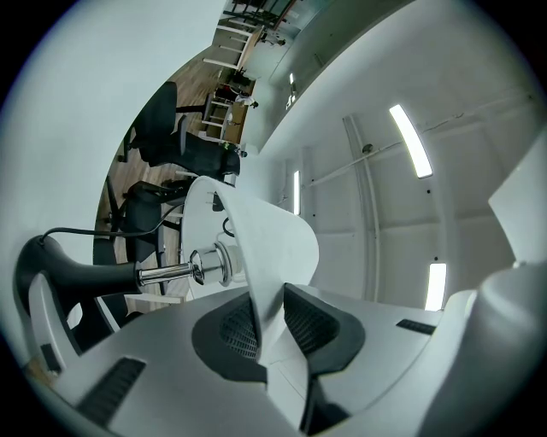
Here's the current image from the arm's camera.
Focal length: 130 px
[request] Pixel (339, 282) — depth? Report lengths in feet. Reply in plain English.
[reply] From where the picture was taken, pixel (339, 282) is about 8.2 feet away.
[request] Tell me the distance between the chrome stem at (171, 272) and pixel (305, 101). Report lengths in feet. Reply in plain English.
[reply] Taking depth into account, the chrome stem at (171, 272) and pixel (305, 101) are 12.0 feet apart.
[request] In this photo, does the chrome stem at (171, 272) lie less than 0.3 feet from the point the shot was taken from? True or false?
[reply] false
